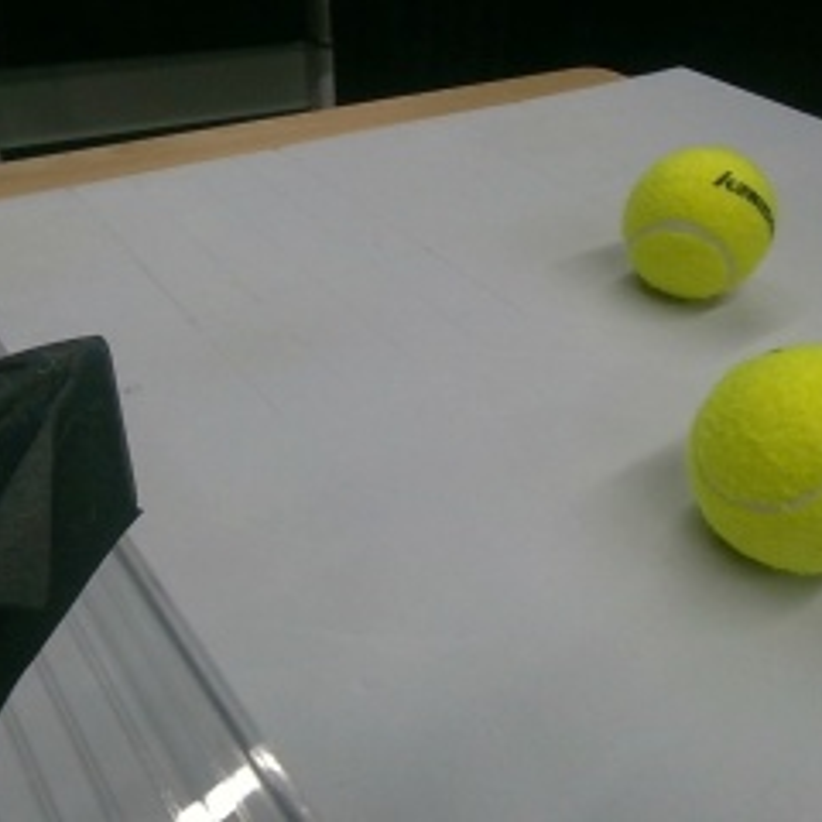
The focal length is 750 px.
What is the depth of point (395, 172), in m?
0.44
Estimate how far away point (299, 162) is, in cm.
44.0
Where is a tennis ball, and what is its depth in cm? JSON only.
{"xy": [782, 419], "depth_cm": 19.2}
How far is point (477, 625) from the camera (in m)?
0.20
